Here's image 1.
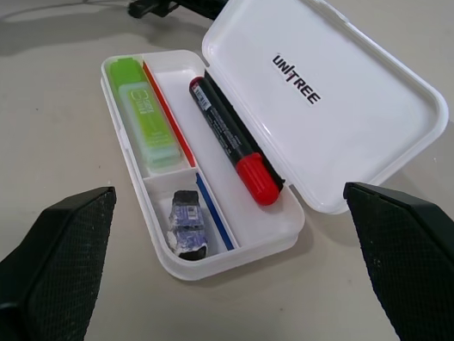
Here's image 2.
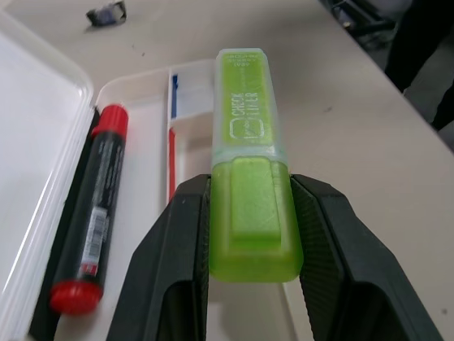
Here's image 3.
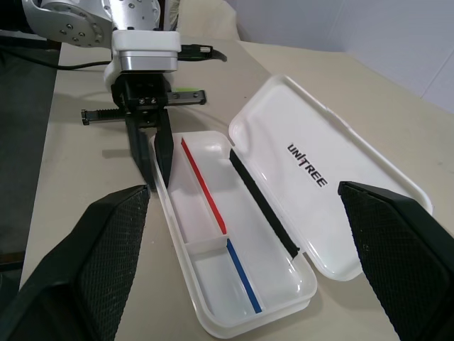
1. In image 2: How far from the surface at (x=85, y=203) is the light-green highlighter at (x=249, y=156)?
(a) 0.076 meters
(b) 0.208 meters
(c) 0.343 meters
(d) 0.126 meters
(a)
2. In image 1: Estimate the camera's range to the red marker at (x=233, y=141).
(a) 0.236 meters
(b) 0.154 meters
(a)
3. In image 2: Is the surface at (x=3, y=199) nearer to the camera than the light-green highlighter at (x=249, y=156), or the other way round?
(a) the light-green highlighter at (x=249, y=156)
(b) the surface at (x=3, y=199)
(a)
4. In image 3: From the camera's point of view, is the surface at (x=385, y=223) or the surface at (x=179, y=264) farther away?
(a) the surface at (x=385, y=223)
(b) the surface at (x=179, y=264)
(b)
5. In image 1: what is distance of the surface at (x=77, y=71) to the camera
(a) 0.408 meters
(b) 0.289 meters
(b)
